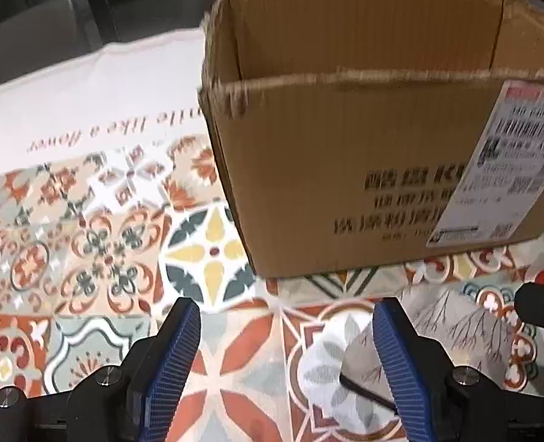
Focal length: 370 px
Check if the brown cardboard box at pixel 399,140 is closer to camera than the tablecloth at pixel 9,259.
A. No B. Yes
B
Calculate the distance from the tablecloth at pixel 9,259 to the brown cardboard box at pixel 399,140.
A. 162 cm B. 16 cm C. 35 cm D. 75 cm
C
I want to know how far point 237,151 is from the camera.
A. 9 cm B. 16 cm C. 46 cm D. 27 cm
B
